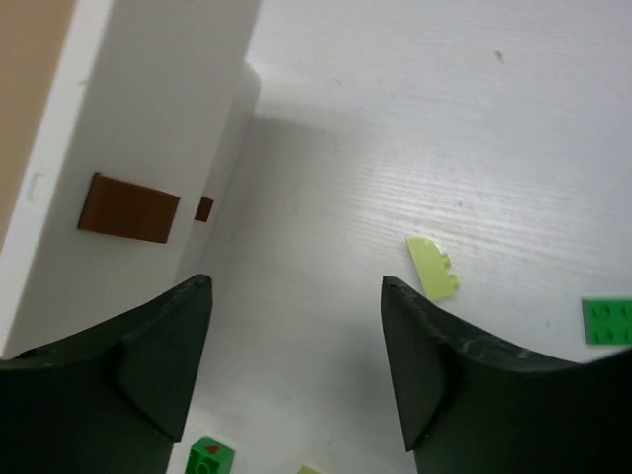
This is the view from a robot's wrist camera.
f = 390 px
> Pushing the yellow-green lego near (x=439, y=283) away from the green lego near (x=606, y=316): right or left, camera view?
left
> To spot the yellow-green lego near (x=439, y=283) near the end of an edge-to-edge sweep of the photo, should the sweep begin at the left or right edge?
left
